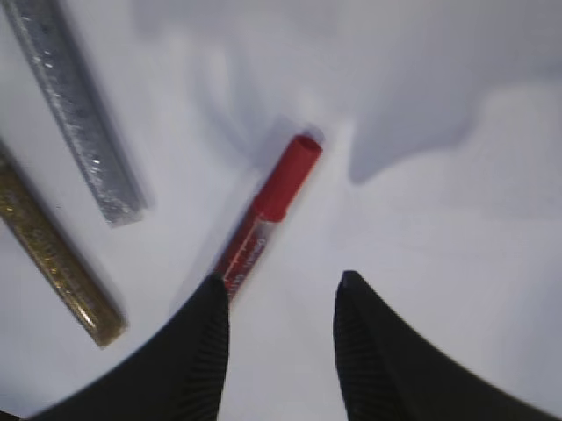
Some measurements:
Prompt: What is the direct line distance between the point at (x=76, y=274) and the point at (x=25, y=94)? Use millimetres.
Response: 81 mm

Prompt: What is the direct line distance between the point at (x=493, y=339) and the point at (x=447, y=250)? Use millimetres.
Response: 47 mm

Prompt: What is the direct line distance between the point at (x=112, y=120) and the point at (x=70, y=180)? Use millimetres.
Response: 39 mm

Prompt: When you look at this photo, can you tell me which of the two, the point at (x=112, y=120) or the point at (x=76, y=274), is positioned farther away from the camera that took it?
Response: the point at (x=76, y=274)

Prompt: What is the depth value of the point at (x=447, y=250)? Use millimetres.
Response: 163 mm

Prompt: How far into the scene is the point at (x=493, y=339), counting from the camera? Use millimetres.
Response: 177 mm

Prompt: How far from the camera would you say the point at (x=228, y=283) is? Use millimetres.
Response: 177 mm

